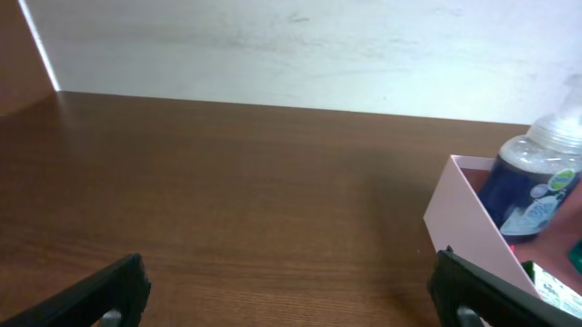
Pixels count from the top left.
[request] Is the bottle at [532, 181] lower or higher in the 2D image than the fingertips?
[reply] higher
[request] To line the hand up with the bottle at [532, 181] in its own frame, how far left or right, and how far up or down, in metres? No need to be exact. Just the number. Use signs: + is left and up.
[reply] -0.21, -0.05
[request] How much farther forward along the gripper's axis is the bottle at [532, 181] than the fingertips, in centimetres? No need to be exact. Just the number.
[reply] 15
